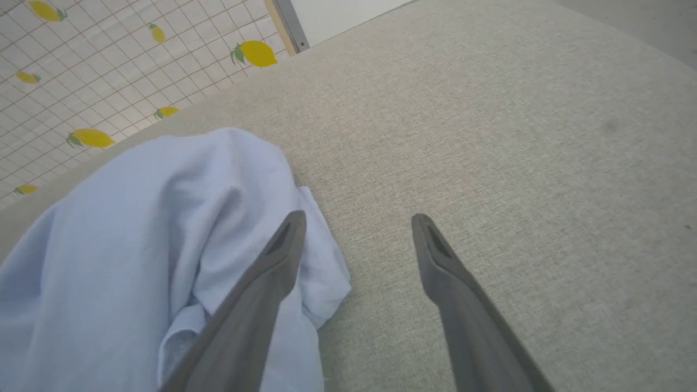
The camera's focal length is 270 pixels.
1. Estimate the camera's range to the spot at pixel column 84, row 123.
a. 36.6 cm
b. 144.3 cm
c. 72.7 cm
c.
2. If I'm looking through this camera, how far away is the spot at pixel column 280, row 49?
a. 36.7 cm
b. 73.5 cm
b.
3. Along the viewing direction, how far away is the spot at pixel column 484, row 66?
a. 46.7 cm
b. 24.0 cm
b.
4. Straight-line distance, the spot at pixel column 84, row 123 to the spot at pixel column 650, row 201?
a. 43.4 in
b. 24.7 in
a.
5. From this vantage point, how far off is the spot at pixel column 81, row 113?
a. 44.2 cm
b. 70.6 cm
b.
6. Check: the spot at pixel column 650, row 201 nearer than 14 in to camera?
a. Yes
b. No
a.
